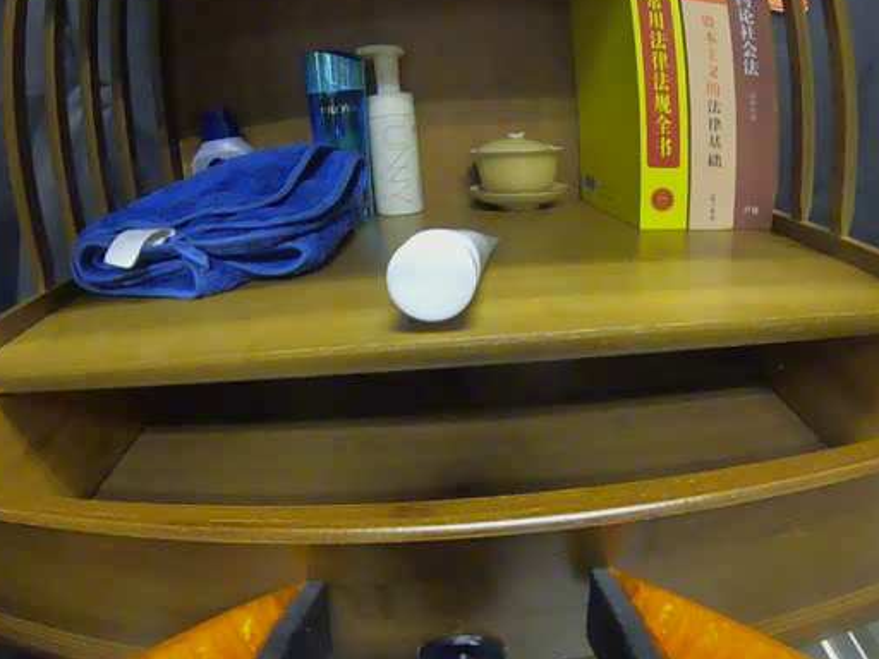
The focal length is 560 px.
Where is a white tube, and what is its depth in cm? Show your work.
Pixel: (435, 272)
Edges: (392, 258), (476, 292)
Size in pixels = √((476 - 392)² + (292 - 258)²) = 91 px
True size ≈ 3.8 cm
Depth = focal length · true size / size in pixels = 560 · 3.8 / 91 = 23.4 cm
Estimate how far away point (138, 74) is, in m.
0.393
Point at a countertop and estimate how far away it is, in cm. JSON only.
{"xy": [684, 301], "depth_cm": 24.7}
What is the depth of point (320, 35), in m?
0.432
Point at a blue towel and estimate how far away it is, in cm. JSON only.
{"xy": [220, 220], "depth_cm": 30.1}
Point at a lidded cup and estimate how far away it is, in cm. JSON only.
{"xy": [515, 163], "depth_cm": 43.5}
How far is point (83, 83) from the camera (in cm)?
31.7
